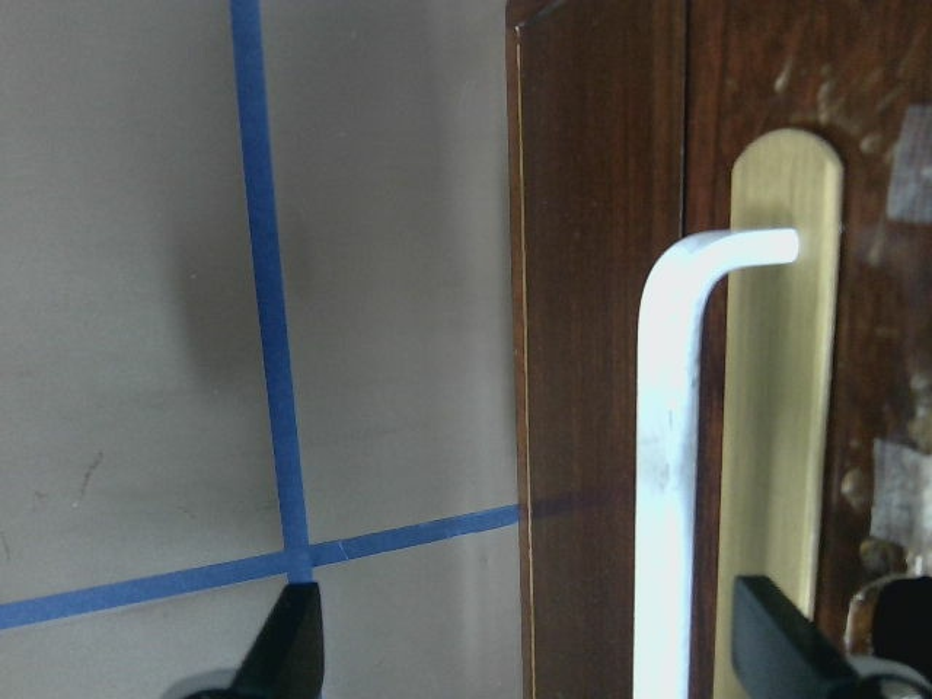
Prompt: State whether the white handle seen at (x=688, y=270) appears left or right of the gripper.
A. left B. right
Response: B

